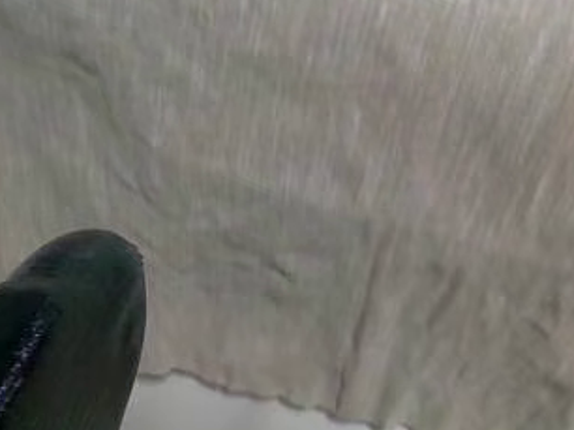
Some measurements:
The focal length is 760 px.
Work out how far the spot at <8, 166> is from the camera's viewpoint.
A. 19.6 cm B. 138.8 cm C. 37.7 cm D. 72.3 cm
C.
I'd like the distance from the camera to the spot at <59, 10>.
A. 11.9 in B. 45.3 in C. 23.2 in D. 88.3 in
A.
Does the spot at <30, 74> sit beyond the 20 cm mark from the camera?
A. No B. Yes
B.
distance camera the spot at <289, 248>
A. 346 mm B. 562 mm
A.
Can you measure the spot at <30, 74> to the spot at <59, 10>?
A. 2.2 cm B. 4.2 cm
B.
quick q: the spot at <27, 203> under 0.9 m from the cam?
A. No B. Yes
B.
